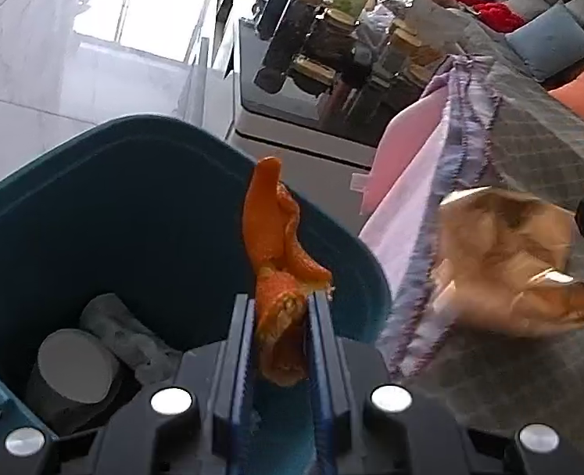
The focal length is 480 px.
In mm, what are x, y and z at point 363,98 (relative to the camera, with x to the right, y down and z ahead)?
(159, -304, 1020)

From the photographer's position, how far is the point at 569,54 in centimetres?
182.5

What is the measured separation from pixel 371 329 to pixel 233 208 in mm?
106

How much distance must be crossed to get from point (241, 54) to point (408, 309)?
2.946 ft

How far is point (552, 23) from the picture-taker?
74.95 inches

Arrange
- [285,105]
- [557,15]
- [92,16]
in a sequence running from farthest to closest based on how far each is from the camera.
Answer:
[557,15]
[92,16]
[285,105]

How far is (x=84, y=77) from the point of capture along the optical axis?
4.205ft

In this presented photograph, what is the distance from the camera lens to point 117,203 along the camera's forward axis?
0.27m

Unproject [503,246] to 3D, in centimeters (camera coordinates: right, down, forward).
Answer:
(7.9, 0.5, 16.8)

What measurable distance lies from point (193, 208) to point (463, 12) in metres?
2.33

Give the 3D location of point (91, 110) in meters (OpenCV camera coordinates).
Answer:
(-0.550, -0.336, 1.201)

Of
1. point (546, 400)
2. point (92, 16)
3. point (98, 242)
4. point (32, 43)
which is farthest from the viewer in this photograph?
point (92, 16)

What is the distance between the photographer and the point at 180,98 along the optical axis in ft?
4.62

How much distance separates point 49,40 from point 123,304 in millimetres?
1375

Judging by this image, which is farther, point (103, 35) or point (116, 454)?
point (103, 35)

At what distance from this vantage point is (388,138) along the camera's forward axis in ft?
1.78

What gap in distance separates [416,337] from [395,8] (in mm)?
1115

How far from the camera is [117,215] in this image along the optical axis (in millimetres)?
277

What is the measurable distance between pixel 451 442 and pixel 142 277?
10.96 inches

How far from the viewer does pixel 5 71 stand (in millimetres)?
1145

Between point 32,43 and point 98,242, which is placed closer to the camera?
point 98,242

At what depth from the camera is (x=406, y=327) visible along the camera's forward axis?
17.0cm

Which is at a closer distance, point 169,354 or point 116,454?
point 116,454
